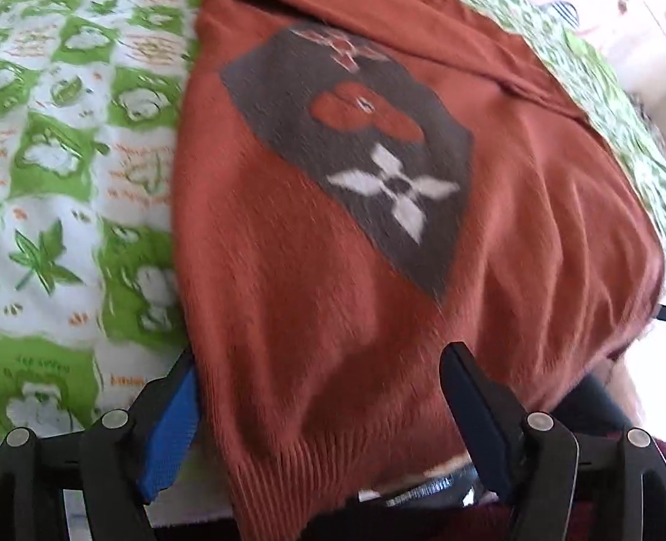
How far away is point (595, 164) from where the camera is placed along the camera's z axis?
0.330 meters

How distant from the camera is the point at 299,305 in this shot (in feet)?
0.441

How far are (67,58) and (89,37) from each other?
0.026 metres

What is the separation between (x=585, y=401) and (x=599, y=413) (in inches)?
1.20

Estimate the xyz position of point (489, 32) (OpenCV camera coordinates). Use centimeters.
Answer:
(24.2, -35.7, 44.5)

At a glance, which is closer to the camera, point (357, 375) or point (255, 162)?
point (357, 375)

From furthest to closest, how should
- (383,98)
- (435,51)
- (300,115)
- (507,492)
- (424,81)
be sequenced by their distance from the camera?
(435,51)
(424,81)
(383,98)
(300,115)
(507,492)

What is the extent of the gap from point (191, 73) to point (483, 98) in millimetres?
250

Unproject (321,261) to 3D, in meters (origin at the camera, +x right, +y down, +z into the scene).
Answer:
(-0.004, -0.003, 0.143)

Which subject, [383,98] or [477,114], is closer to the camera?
[383,98]

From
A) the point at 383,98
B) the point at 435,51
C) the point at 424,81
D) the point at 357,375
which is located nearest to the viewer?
the point at 357,375

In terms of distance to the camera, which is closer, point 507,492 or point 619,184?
point 507,492

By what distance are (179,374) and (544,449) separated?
0.301 feet

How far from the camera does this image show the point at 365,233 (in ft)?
0.521

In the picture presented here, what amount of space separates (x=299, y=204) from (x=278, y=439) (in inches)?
3.62

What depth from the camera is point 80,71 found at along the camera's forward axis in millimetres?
139

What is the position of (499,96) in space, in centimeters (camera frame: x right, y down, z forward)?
(16.7, -17.2, 31.7)

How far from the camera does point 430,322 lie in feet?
0.489

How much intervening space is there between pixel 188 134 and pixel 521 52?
52.5cm

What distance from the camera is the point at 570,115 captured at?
14.87 inches

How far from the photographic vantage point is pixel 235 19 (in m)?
0.203

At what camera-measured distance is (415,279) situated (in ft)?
0.518

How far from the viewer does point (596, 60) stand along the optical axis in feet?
2.269
